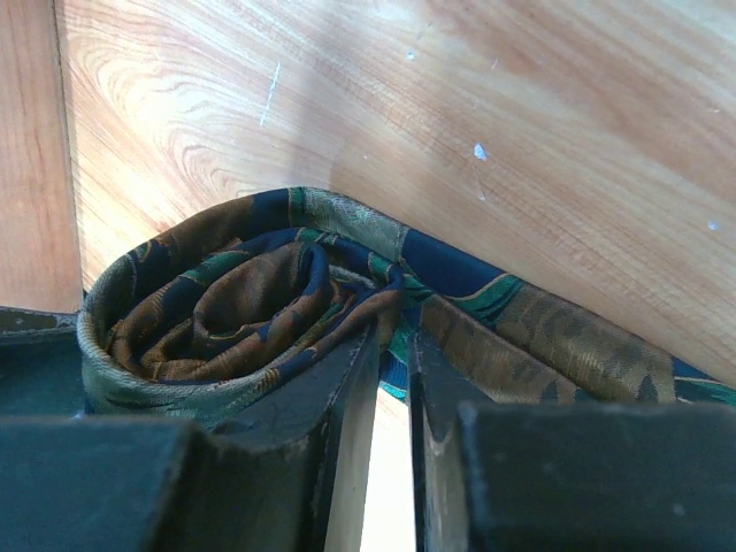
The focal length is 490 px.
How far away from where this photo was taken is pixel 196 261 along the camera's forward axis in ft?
0.427

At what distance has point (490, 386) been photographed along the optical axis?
0.422 feet

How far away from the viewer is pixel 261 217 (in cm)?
14.4

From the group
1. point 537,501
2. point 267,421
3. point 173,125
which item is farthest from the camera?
point 173,125

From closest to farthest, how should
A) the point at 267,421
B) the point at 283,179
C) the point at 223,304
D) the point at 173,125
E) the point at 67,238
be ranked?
1. the point at 267,421
2. the point at 223,304
3. the point at 283,179
4. the point at 173,125
5. the point at 67,238

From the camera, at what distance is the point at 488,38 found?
0.105m

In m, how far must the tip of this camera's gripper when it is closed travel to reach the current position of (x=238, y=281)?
0.047

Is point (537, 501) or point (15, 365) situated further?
point (15, 365)

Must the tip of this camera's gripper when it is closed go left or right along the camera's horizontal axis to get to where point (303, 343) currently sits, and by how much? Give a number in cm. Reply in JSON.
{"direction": "left", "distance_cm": 2.2}

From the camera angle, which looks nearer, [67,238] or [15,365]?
[15,365]

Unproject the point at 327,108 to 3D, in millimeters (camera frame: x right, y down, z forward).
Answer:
(-11, -48, 141)

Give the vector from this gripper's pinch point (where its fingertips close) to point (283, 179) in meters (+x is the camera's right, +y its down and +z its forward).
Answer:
(-0.035, -0.049, 0.017)

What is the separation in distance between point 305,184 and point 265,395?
0.263 feet

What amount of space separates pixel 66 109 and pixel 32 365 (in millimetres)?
171

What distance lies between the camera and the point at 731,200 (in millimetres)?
89

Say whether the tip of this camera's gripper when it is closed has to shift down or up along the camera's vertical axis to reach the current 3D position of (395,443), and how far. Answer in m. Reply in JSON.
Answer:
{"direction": "down", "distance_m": 0.050}

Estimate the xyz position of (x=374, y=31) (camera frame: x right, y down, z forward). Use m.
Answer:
(0.002, -0.060, 0.121)

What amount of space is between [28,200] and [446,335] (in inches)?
9.10

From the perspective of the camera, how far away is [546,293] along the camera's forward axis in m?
0.122

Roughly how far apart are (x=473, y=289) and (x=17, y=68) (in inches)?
8.11

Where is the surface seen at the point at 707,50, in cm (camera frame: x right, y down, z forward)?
(6.0, -4.0, 8.2)

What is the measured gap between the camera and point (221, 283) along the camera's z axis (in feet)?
0.412

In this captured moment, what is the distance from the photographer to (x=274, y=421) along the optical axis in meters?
0.077

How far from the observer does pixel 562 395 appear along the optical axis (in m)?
0.118

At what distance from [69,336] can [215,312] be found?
0.100 feet

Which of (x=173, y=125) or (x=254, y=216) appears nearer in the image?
(x=254, y=216)

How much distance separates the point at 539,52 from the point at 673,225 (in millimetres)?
46
